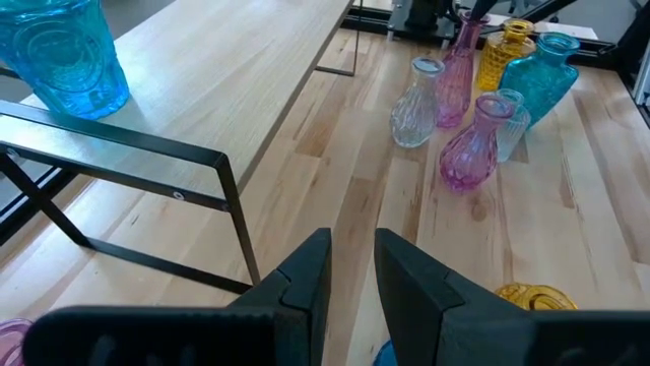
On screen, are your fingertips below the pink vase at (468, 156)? Yes.
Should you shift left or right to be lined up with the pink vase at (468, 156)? It's right for the pink vase at (468, 156).
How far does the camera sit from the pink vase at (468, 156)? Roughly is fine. 362 mm, roughly.
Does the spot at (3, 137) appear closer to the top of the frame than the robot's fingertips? Yes.
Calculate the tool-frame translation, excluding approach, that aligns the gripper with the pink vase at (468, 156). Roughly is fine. It's 145 mm right and 37 mm down.
